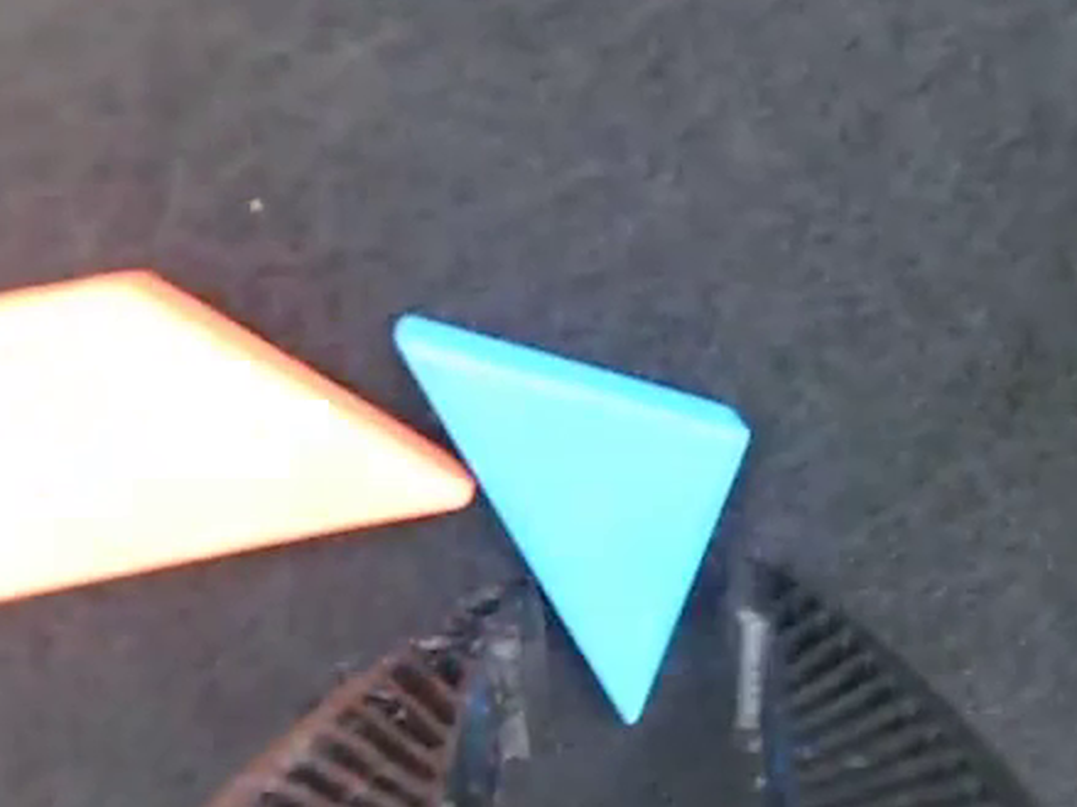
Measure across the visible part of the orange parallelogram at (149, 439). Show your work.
True size ≈ 2.7 cm
Edge pixels: (120, 273), (172, 566)
Size in the image = √((172 - 120)² + (566 - 273)²) = 298 px
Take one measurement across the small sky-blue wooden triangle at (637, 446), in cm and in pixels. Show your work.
True size ≈ 2.3 cm
Edge pixels: (506, 527), (713, 400)
Size in the image = √((713 - 506)² + (527 - 400)²) = 243 px
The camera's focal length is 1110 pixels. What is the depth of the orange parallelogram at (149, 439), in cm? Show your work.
Depth = focal length × true size / size in the image = 1110 × 2.7 / 298 = 10.1 cm
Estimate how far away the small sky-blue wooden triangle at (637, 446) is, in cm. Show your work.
Depth = focal length × true size / size in the image = 1110 × 2.3 / 243 = 10.5 cm
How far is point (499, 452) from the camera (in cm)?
10.3
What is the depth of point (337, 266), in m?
0.102
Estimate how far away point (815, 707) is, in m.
0.100
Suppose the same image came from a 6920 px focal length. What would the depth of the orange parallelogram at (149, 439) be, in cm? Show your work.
Depth = focal length × true size / size in the image = 6920 × 2.7 / 298 = 62.7 cm
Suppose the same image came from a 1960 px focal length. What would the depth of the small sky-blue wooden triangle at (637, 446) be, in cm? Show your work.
Depth = focal length × true size / size in the image = 1960 × 2.3 / 243 = 18.6 cm
